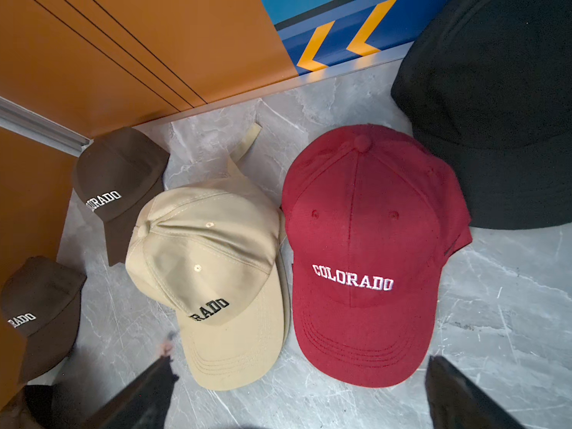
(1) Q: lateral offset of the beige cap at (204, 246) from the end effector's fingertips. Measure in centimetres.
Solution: 11.0 left
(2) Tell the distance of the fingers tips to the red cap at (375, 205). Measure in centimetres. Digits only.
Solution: 15.2
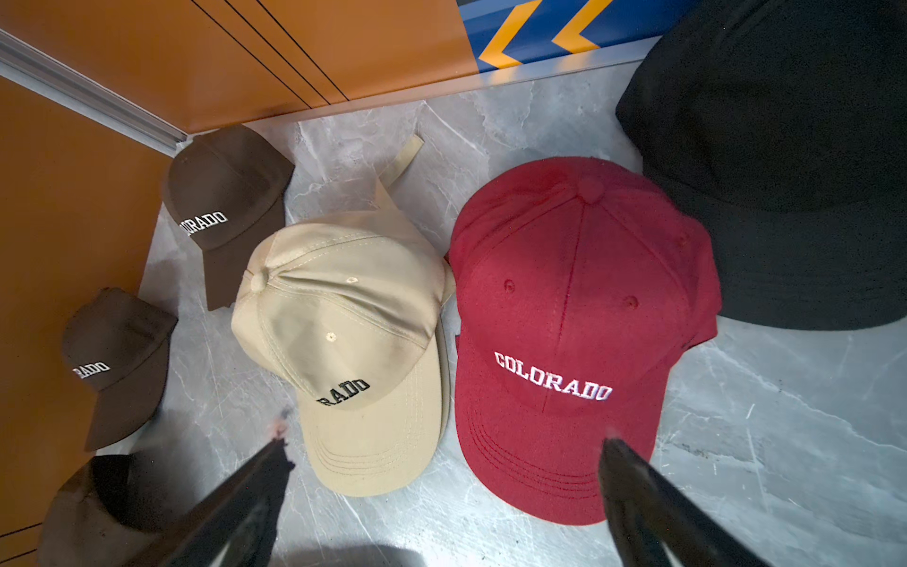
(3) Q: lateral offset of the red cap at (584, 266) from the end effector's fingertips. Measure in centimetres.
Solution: 8.0 right
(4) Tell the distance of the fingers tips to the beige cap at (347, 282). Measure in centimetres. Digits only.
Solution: 18.5
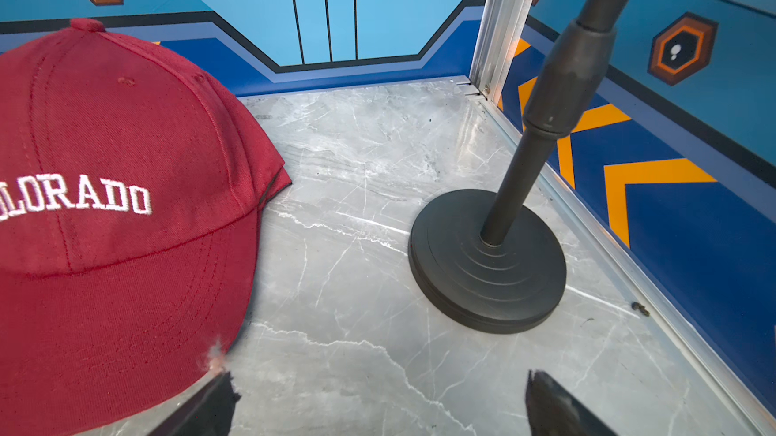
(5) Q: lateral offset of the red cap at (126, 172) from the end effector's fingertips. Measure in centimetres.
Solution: 14.3 left
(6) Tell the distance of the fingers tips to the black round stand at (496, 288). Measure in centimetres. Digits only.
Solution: 12.9
